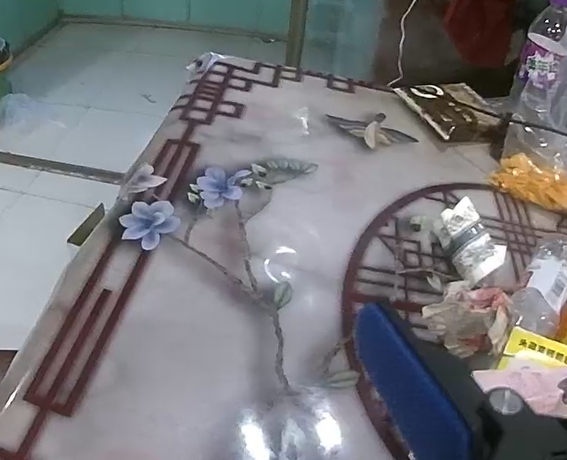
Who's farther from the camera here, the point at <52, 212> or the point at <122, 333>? The point at <52, 212>
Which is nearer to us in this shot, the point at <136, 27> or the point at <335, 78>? The point at <335, 78>
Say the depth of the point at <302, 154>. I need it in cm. 57.4 centimeters
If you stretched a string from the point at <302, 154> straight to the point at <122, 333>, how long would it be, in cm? 31.2 centimeters
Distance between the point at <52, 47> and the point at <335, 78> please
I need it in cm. 215.5 centimeters
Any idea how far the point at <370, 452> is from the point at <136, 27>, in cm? 271.7 centimeters
